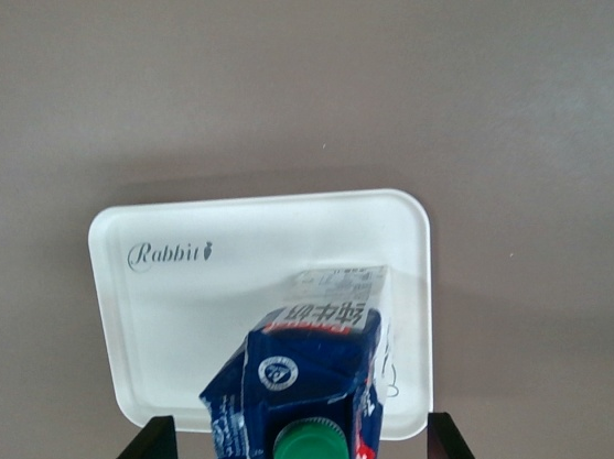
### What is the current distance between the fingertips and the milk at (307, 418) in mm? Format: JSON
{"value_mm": 15}

